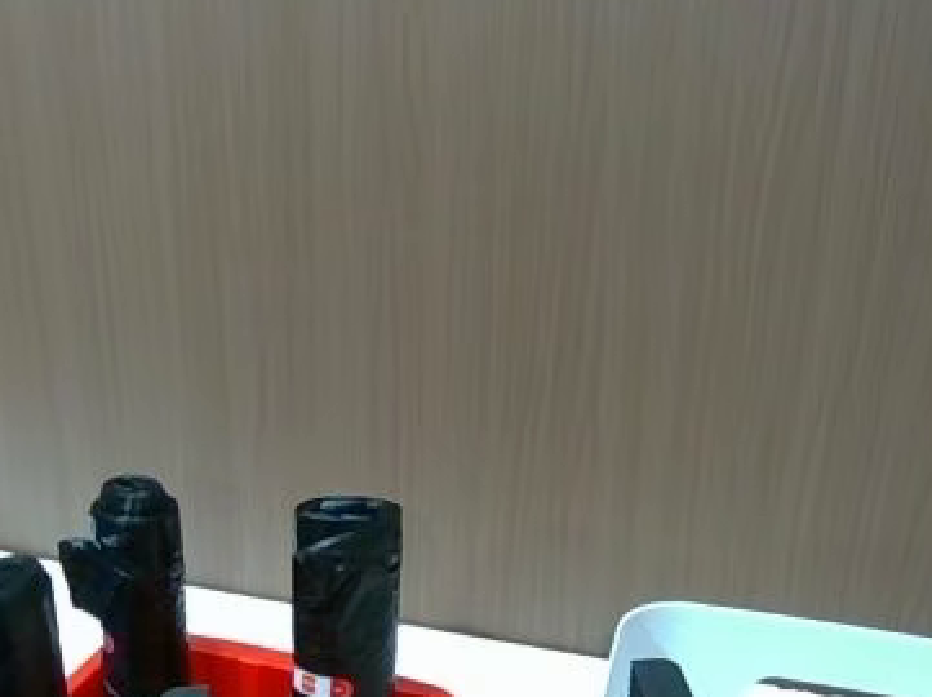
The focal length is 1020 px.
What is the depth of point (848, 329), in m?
0.520
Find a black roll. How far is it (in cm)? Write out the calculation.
Pixel: (347, 538)
Edges: (296, 683), (392, 684)
Apparent size = √((392 - 296)² + (684 - 683)²) = 96 px
Real size ≈ 4.1 cm
Depth = focal length × real size / apparent size = 1020 × 4.1 / 96 = 43.6 cm
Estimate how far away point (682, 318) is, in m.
0.545
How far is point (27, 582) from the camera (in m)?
0.363
